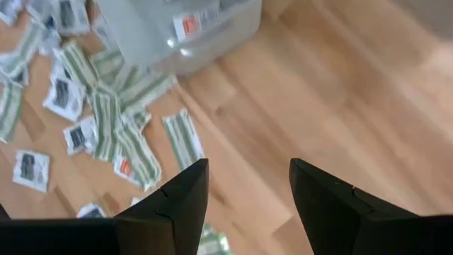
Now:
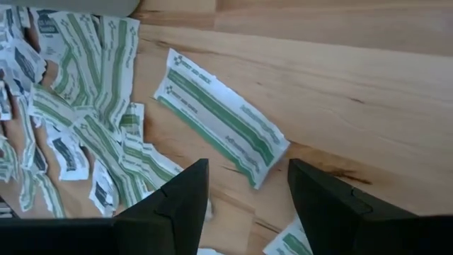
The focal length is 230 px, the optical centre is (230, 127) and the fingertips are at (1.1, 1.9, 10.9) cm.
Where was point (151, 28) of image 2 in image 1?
[181, 88]
